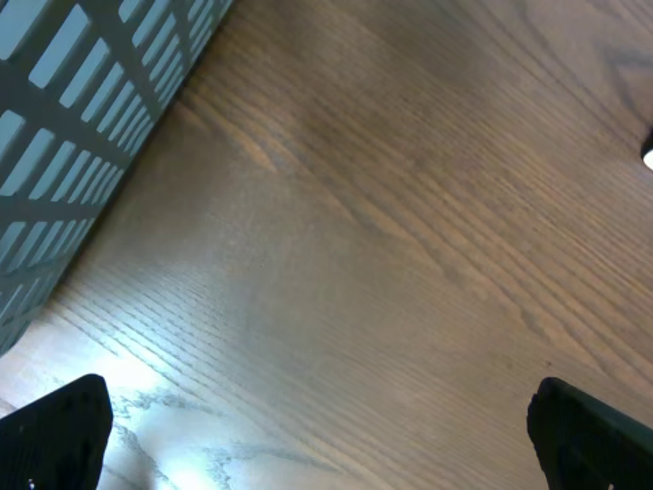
* **remaining stroke from the fingertips to the grey slatted basket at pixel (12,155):** 7 centimeters.
* **planar TCP move to the grey slatted basket:** 10 centimeters to the left and 4 centimeters up.
